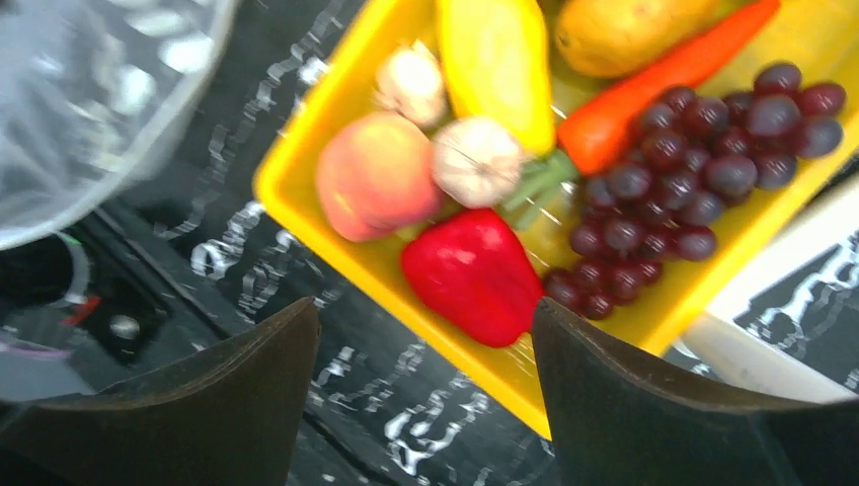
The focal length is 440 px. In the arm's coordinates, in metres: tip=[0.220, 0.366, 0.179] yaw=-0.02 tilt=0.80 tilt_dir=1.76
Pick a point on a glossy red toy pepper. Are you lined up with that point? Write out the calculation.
Glossy red toy pepper: at (472, 278)
Spot straight below the gripper: (450, 262)
Error right in the image ≈ 0.013 m
Error up in the image ≈ -0.010 m
Image right, in the arm's axes = (cos(yaw), sin(yaw)) = (cos(-0.02), sin(-0.02)) = (1.000, -0.020)
Image up, in the arm's axes = (-sin(yaw), cos(yaw)) = (0.020, 1.000)
Move = error right * image right + error up * image up = 0.013 * (1.000, -0.020) + (-0.010) * (0.020, 1.000) = (0.013, -0.010) m
Target = tip + move = (0.220, 0.366) + (0.013, -0.010) = (0.233, 0.356) m
Length of the move = sqrt(0.013^2 + (-0.010)^2) = 0.016 m
Lined up (within 0.02 m)? 0.016 < 0.02, so yes
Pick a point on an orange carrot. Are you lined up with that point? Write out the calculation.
Orange carrot: at (595, 134)
Spot straight below the gripper: (450, 262)
Error right in the image ≈ 0.081 m
Error up in the image ≈ 0.073 m
Image right, in the arm's axes = (cos(yaw), sin(yaw)) = (cos(-0.02), sin(-0.02)) = (1.000, -0.020)
Image up, in the arm's axes = (-sin(yaw), cos(yaw)) = (0.020, 1.000)
Move = error right * image right + error up * image up = 0.081 * (1.000, -0.020) + 0.073 * (0.020, 1.000) = (0.082, 0.071) m
Target = tip + move = (0.220, 0.366) + (0.082, 0.071) = (0.302, 0.437) m
Length of the move = sqrt(0.082^2 + 0.071^2) = 0.108 m
Lined up (within 0.02 m)? 0.108 >= 0.02, so no
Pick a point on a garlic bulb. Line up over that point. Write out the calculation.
Garlic bulb: at (478, 157)
Spot straight below the gripper: (450, 262)
Error right in the image ≈ 0.017 m
Error up in the image ≈ 0.057 m
Image right, in the arm's axes = (cos(yaw), sin(yaw)) = (cos(-0.02), sin(-0.02)) = (1.000, -0.020)
Image up, in the arm's axes = (-sin(yaw), cos(yaw)) = (0.020, 1.000)
Move = error right * image right + error up * image up = 0.017 * (1.000, -0.020) + 0.057 * (0.020, 1.000) = (0.018, 0.057) m
Target = tip + move = (0.220, 0.366) + (0.018, 0.057) = (0.238, 0.423) m
Length of the move = sqrt(0.018^2 + 0.057^2) = 0.060 m
Lined up before the move (within 0.02 m)? 0.060 >= 0.02, so no
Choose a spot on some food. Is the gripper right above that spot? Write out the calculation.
Food: at (493, 35)
Spot straight below the gripper: (450, 262)
Error right in the image ≈ 0.022 m
Error up in the image ≈ 0.125 m
Image right, in the arm's axes = (cos(yaw), sin(yaw)) = (cos(-0.02), sin(-0.02)) = (1.000, -0.020)
Image up, in the arm's axes = (-sin(yaw), cos(yaw)) = (0.020, 1.000)
Move = error right * image right + error up * image up = 0.022 * (1.000, -0.020) + 0.125 * (0.020, 1.000) = (0.024, 0.125) m
Target = tip + move = (0.220, 0.366) + (0.024, 0.125) = (0.244, 0.491) m
Length of the move = sqrt(0.024^2 + 0.125^2) = 0.127 m
Lined up (within 0.02 m)? 0.127 >= 0.02, so no
